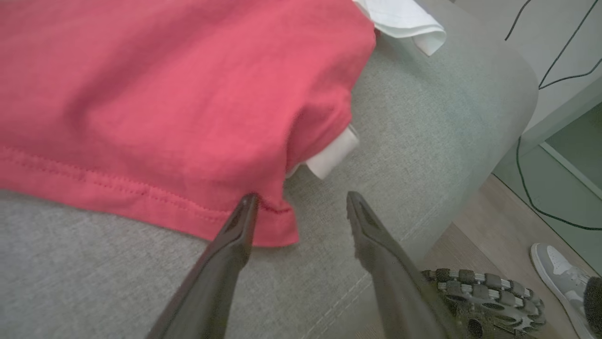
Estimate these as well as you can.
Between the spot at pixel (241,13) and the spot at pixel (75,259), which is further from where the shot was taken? The spot at pixel (241,13).
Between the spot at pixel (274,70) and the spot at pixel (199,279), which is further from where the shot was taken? The spot at pixel (274,70).
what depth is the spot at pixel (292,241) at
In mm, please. 119 millimetres.
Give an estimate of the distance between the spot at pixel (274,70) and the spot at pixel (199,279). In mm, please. 98 millimetres.
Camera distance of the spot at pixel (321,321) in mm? 121 millimetres.
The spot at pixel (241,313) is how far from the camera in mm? 108 millimetres.
